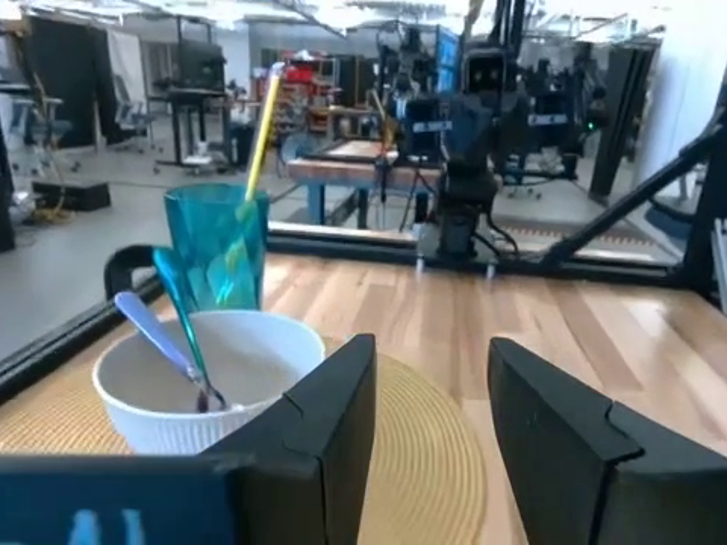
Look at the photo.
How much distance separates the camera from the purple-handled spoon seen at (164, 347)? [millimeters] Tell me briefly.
It's about 361 mm away.
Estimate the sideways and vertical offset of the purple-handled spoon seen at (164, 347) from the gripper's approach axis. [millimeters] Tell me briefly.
The gripper should go 183 mm left and 116 mm down.
